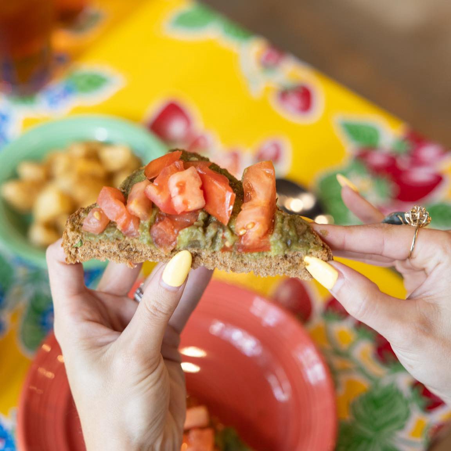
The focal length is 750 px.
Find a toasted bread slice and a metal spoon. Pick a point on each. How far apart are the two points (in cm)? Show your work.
Toasted bread slice: at (199, 251), depth: about 37.2 cm
Metal spoon: at (300, 201), depth: about 51.6 cm
Gap in the image plane: about 7.1 cm
Depth gap = 51.6 - 37.2 = 14.4 cm
Total distance = sqrt(gap in the image plane^2 + depth gap^2) = sqrt(7.1^2 + 14.4^2) = 16.1 cm
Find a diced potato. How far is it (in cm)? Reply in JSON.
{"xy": [51, 203], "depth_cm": 50.2}
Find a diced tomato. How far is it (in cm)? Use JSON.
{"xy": [257, 208], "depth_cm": 36.8}
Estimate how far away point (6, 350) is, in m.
0.47
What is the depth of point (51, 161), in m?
0.54
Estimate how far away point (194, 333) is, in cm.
47.2
